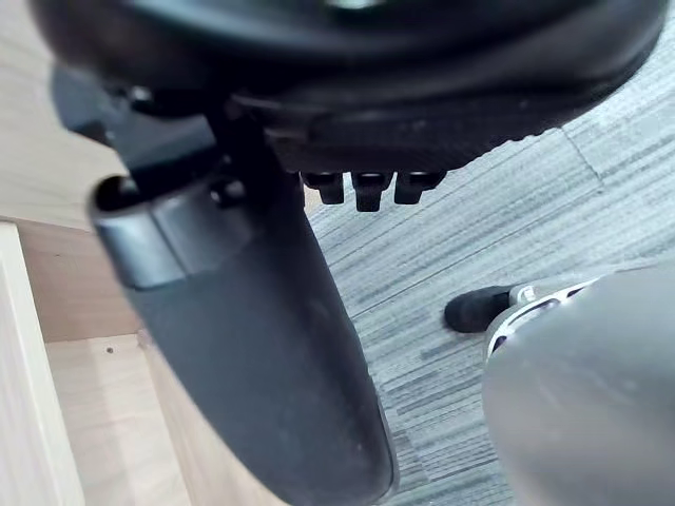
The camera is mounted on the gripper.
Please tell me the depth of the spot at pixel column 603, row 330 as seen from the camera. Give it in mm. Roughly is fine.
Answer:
116 millimeters.
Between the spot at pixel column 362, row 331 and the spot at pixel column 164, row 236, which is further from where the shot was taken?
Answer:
The spot at pixel column 362, row 331.
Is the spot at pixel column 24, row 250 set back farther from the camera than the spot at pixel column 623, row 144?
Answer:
No.
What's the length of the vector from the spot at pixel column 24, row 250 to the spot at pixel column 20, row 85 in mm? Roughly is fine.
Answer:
191 millimeters.
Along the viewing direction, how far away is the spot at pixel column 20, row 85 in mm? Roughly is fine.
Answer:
226 millimeters.
